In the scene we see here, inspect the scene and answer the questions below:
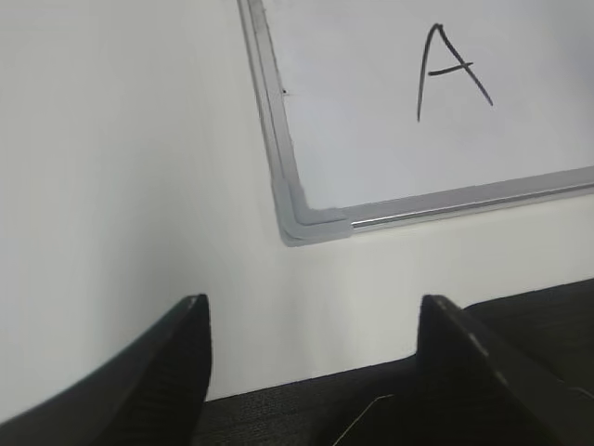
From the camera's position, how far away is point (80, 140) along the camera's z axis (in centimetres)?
31.9

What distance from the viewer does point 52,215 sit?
0.989ft

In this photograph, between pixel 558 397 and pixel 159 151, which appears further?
pixel 159 151

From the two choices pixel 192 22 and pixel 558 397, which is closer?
pixel 558 397

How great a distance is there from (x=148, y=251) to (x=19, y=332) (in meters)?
0.09

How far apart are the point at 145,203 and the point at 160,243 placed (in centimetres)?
3.1

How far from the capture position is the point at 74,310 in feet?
0.93

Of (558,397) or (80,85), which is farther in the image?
(80,85)

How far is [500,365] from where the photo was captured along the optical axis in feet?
0.28

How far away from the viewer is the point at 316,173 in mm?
312

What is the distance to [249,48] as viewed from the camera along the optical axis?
0.34 meters

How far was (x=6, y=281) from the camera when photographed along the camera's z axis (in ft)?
0.94

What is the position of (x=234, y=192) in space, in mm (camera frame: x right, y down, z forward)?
(-43, -10, 310)

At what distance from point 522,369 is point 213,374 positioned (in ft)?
0.73

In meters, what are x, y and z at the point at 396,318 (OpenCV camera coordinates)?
(0.063, 0.069, 0.287)

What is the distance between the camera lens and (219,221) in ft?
0.99

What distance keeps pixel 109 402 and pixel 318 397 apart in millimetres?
223

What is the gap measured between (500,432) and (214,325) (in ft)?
0.74

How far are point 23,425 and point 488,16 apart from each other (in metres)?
0.39

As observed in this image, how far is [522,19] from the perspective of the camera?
0.36 meters

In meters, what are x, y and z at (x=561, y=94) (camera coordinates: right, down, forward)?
(0.193, -0.083, 0.337)
